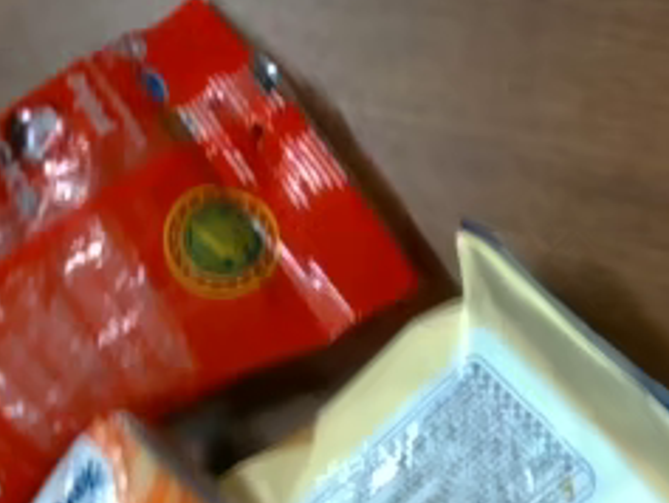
Tell me the distance from the viewpoint to the surface at (653,300). Answer: Roughly 8.5 inches
Tell me how far into the scene the surface at (311,264) sits, measured from the camera. Answer: Roughly 8.8 inches
Compute the depth of the surface at (540,213) in camera coordinates. Answer: Roughly 8.9 inches
